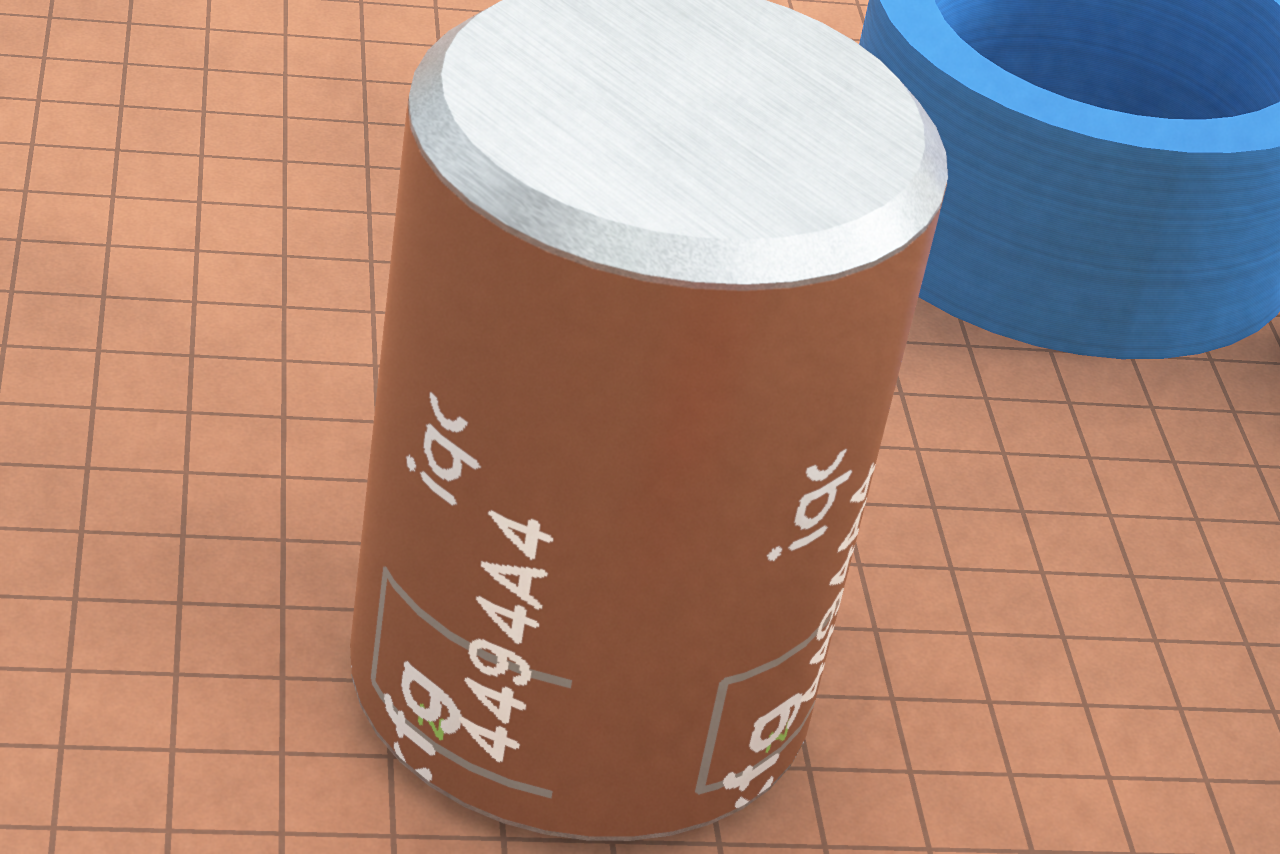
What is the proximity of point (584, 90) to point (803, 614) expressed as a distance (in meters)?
0.083

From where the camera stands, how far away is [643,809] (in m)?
0.395

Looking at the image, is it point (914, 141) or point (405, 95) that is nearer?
point (914, 141)

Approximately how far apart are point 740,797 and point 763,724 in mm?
15

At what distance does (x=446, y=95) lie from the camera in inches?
13.95

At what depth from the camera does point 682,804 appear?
398 millimetres

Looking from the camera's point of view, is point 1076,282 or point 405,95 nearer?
point 1076,282

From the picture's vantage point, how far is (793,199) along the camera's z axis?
1.137 feet

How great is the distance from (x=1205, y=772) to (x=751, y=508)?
11.4 centimetres

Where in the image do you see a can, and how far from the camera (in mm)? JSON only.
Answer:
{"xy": [631, 401], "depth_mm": 348}

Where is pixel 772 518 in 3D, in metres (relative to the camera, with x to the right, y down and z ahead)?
(0.018, 0.012, 0.366)

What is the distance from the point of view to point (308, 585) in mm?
439

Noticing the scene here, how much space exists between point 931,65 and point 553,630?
17.8cm

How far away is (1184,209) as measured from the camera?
1.650ft

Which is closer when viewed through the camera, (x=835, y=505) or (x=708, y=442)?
(x=708, y=442)

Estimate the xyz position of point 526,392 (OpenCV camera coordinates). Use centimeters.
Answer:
(-1.5, -0.5, 35.2)

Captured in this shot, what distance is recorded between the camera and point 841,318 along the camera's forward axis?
1.143ft

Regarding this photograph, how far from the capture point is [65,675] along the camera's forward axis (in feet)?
1.361
